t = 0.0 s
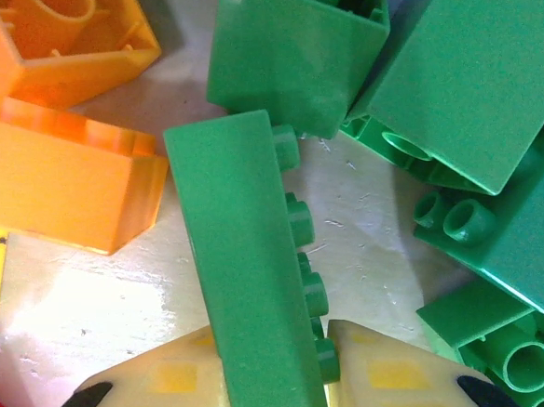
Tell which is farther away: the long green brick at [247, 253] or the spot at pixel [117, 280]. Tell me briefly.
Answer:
The farther one is the spot at pixel [117, 280].
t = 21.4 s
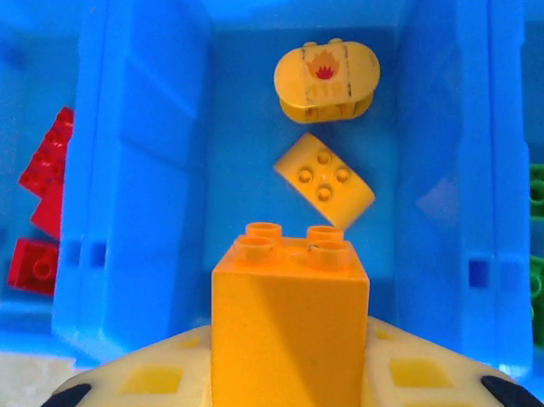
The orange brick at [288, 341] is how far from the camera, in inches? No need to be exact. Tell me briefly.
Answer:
Roughly 3 in from the viewpoint.
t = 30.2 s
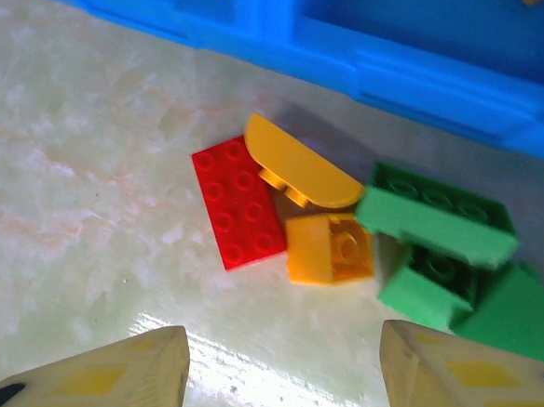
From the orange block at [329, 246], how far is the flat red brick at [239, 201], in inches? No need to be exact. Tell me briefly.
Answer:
Looks like 2 in.
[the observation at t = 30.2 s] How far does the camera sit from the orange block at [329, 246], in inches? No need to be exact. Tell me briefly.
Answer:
Roughly 6 in.
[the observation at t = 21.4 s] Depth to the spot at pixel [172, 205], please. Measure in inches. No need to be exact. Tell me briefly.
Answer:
Around 8 in.
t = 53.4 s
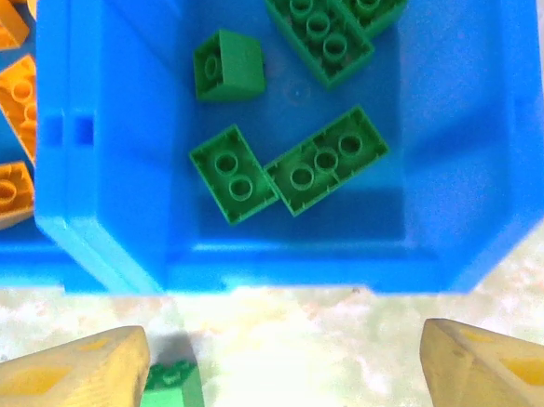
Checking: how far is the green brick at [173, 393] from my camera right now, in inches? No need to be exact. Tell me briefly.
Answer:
About 8 in.
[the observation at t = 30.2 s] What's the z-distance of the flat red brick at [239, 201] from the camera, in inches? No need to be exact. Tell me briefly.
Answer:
The flat red brick at [239, 201] sits about 7 in away.
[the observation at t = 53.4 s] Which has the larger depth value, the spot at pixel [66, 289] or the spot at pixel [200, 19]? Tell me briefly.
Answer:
The spot at pixel [200, 19], it's more distant.
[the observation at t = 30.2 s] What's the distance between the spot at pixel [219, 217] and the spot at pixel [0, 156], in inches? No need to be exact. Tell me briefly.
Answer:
Looks like 6 in.
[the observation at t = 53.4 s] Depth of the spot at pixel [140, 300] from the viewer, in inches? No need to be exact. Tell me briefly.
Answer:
The camera is 9 in from the spot at pixel [140, 300].
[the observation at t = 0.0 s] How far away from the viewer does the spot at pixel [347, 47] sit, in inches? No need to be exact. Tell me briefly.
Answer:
The depth is 3 in.
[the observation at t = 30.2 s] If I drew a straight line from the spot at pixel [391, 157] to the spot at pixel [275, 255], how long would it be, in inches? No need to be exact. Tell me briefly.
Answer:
Approximately 3 in.
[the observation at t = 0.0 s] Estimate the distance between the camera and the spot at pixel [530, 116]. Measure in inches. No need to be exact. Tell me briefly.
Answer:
Roughly 3 in from the viewpoint.
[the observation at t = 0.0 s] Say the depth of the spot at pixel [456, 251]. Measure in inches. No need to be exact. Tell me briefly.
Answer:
Roughly 3 in.
